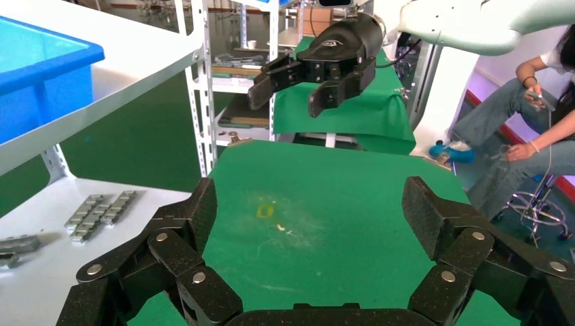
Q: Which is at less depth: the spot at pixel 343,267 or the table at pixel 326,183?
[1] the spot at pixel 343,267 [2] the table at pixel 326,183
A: [1] the spot at pixel 343,267
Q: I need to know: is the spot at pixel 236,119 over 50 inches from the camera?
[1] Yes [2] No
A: [1] Yes
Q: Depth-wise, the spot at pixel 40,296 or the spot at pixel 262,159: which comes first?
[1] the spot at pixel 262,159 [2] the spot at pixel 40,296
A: [2] the spot at pixel 40,296
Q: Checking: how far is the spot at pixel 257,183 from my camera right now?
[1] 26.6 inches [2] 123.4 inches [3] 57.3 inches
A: [1] 26.6 inches
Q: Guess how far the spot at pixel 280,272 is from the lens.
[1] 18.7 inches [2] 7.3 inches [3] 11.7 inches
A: [1] 18.7 inches
